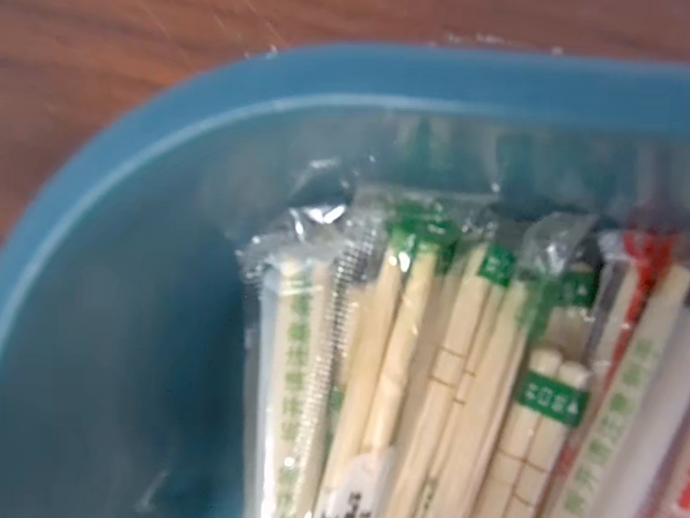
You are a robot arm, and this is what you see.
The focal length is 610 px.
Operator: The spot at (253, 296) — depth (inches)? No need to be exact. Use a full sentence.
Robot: From the lens, the spot at (253, 296) is about 5 in away.
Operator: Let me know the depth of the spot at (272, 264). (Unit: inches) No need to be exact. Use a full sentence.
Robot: The spot at (272, 264) is at a depth of 4 in.
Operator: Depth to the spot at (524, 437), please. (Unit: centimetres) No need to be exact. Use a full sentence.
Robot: The spot at (524, 437) sits 10 cm from the camera.
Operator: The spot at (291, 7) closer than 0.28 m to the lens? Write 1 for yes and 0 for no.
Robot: 1
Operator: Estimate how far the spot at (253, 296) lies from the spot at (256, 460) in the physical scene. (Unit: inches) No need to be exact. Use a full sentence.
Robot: Going straight from the spot at (256, 460) to the spot at (253, 296) covers 1 in.
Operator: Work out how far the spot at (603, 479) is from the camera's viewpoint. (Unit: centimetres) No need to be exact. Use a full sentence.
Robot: The z-distance from the camera to the spot at (603, 479) is 10 cm.
